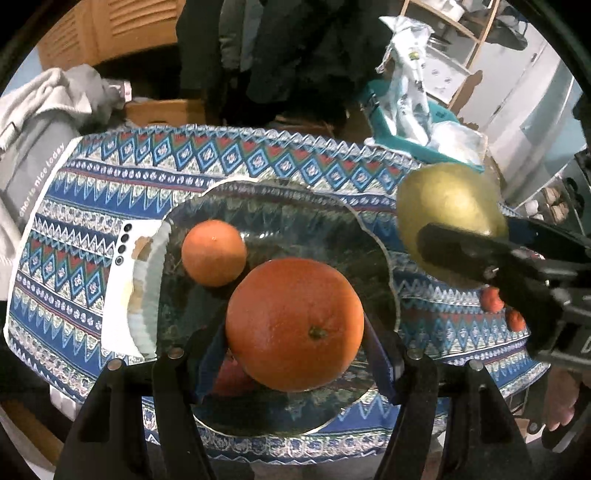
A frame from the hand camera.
(1) Is point (332, 133) located more distant from the camera compared to point (419, 297)?
Solution: Yes.
(2) Is point (190, 86) farther from the camera than point (281, 225)?
Solution: Yes.
(3) Point (233, 89) — depth (centimeters)? No need to be exact. Digits only.
Solution: 45
